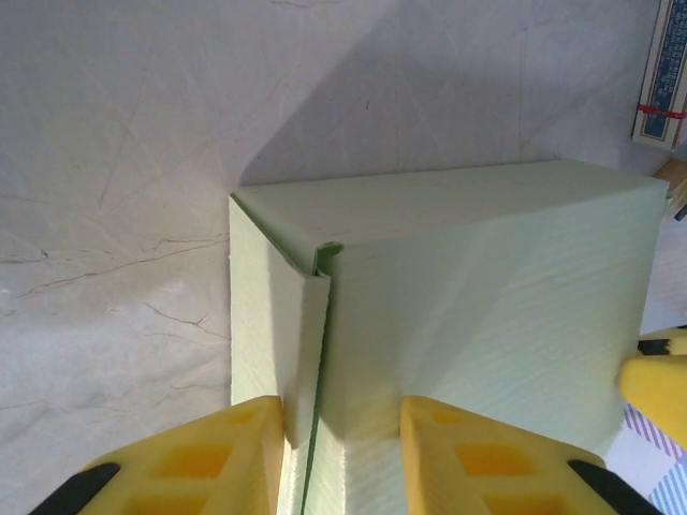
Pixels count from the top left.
The box seen at (661, 107) has a depth from the camera of 184 mm.
Horizontally, the box seen at (661, 107) is offset from the gripper to the right.
For the arm to point straight at the box seen at (661, 107), its up/down shift in the gripper's own frame is 52 mm up.
